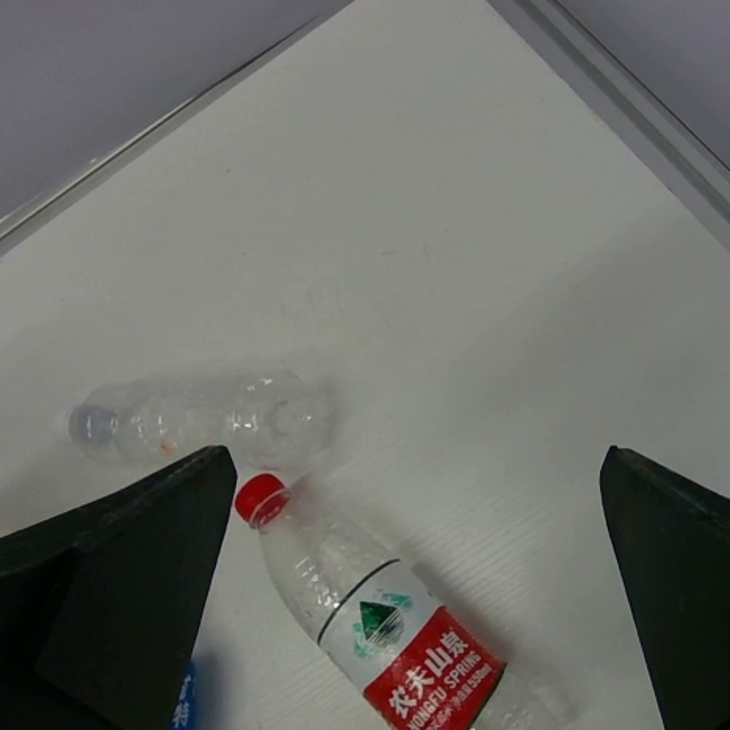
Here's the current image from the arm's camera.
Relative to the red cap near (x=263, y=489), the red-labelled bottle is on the right in the image.
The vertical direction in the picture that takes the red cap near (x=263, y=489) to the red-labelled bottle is down.
